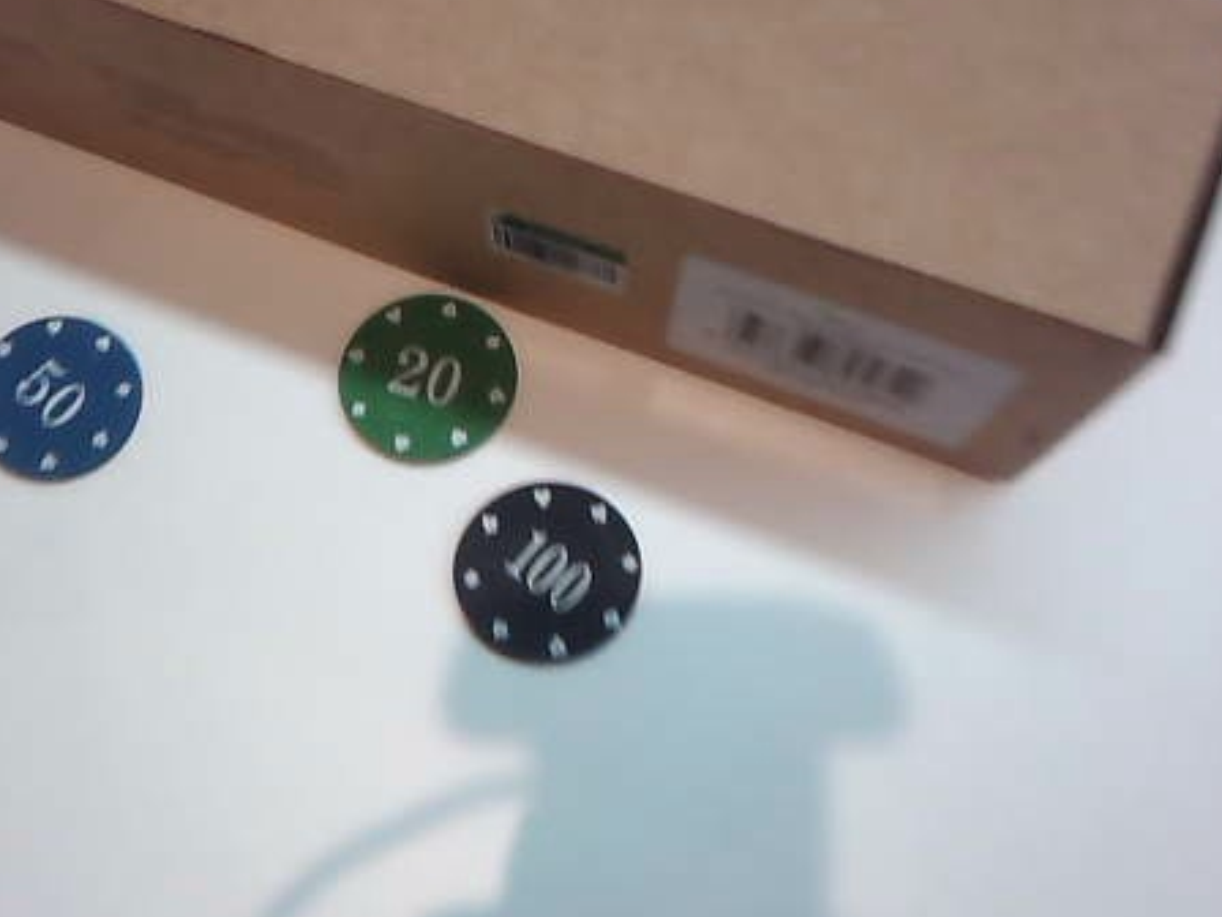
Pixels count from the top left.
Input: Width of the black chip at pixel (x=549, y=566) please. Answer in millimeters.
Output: 38 mm
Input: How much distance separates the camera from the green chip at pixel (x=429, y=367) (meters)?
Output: 0.267 m
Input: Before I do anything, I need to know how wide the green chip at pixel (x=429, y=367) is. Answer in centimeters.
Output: 3.8 cm
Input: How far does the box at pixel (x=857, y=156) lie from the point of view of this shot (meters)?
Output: 0.197 m
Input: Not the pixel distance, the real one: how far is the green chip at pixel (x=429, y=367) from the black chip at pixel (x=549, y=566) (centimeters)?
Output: 5.1 cm
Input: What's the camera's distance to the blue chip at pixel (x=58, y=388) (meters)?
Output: 0.274 m
